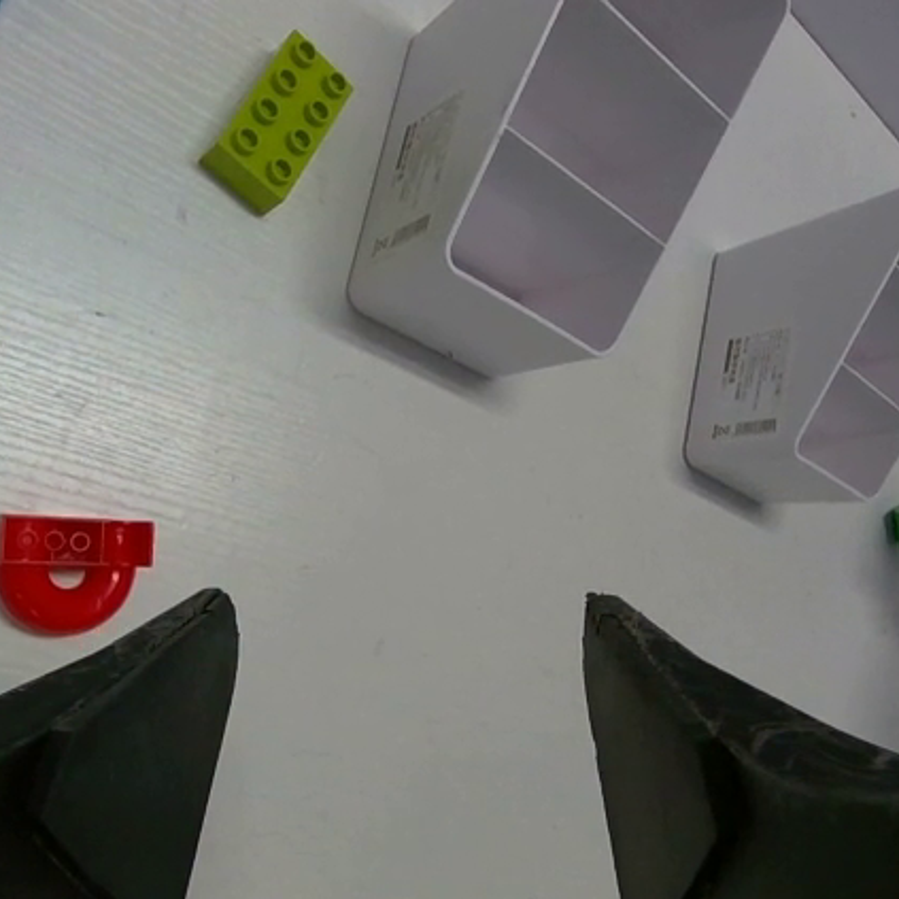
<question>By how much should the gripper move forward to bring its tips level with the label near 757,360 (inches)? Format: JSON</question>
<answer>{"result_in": 11.3}</answer>
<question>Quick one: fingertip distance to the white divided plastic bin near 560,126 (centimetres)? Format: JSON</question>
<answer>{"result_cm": 28.6}</answer>
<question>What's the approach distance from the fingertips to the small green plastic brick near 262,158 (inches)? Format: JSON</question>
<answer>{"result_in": 8.8}</answer>
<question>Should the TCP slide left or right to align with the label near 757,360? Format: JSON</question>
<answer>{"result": "right"}</answer>
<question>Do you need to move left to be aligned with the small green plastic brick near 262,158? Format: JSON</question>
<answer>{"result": true}</answer>
